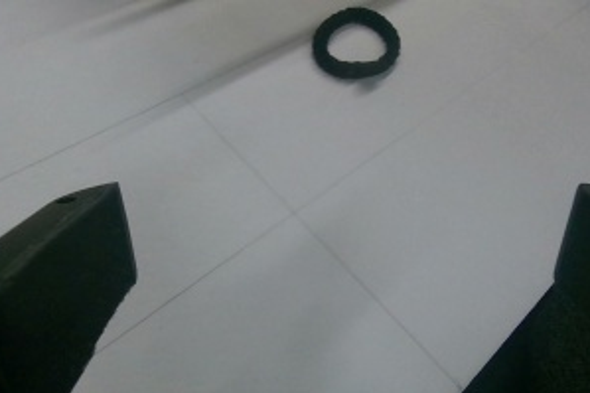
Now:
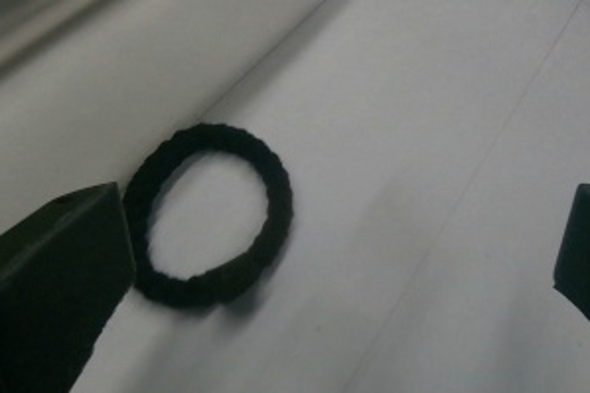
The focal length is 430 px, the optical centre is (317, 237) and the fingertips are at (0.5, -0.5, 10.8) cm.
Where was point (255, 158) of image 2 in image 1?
[383, 31]
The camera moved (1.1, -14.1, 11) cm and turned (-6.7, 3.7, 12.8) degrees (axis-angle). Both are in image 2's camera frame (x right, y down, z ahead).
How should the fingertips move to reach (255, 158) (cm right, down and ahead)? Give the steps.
Same point in image 1: (383, 31)
Lens distortion: small
Without the rotation = (383, 31) rotated by (6.7, -3.7, -12.8) degrees = (303, -41)
Parallax in y = -41 - 158 = -199 px
Pixels from centre = -41 - 237 = -278 px
Depth = (focal length * move down - pixels from centre * move ahead) / parallax = (430 * (-14.1) - (-278) * 11) / (-199) = (-6063 - (-3058)) / (-199) = -3005 / (-199) = 15.1 cm
Right of the camera = (x - centre x) * depth / focal length = (255 - 317) * 15.1 / 430 = -2.2 cm
Down from the camera = (y - centre y) * depth / focal length = (158 - 237) * 15.1 / 430 = -2.8 cm
From the fingertips = (right, down, depth) - fingertips = (-2.2, -2.8, 15.1) - (0.5, -0.5, 10.8) = (-2.7, -2.3, 4.3) cm
Between the fingers? no
